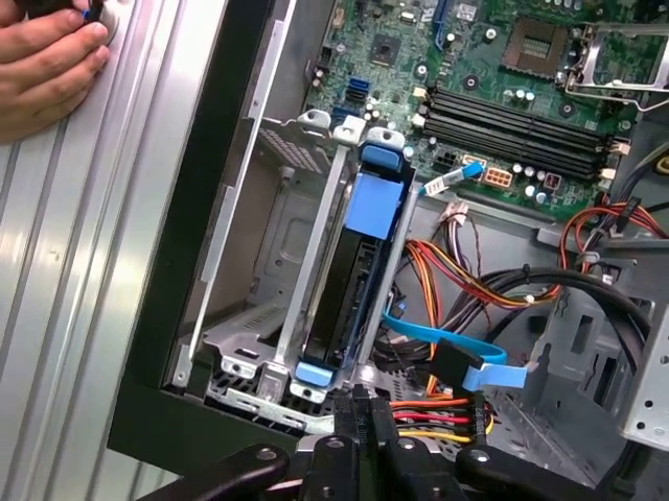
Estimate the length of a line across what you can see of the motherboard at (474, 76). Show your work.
Real span ~ 24.6 cm
Edges: (326, 37), (635, 119)
Span in pixels = sqrt((635 - 326)**2 + (119 - 37)**2) = 320 px
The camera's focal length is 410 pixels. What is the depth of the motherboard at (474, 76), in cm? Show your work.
Distance = focal length * real span / span in pixels = 410 * 24.6 / 320 = 31.5 cm
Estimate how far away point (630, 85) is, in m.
0.294
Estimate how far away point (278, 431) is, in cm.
18.3
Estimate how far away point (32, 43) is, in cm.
32.0
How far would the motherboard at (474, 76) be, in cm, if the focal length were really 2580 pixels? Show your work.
Distance = focal length * real span / span in pixels = 2580 * 24.6 / 320 = 198.3 cm
